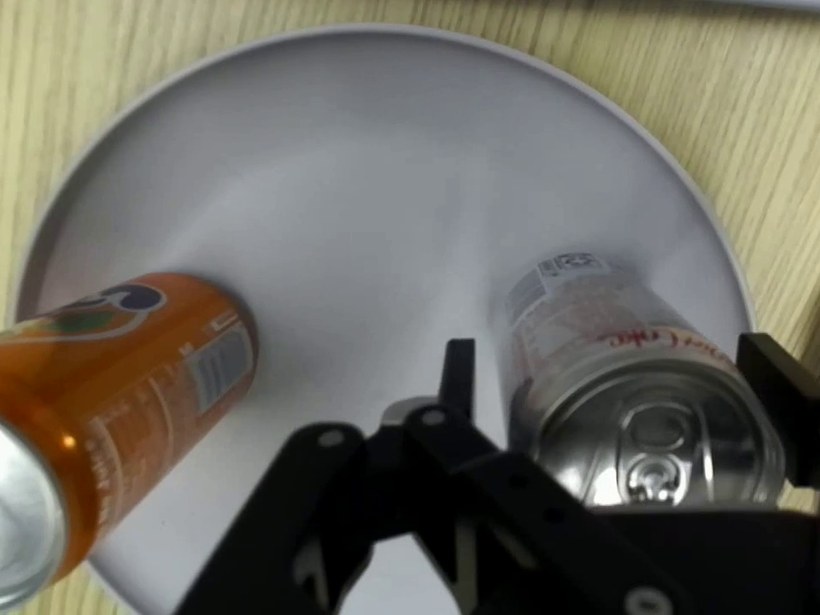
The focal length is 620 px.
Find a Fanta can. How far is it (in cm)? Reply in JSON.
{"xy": [120, 401], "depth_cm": 15.0}
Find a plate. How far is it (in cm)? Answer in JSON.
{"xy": [384, 172], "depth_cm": 21.2}
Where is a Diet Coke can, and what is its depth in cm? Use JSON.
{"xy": [623, 377], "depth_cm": 12.9}
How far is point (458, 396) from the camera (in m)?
0.130
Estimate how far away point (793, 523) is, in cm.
9.0
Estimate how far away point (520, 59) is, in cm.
18.9
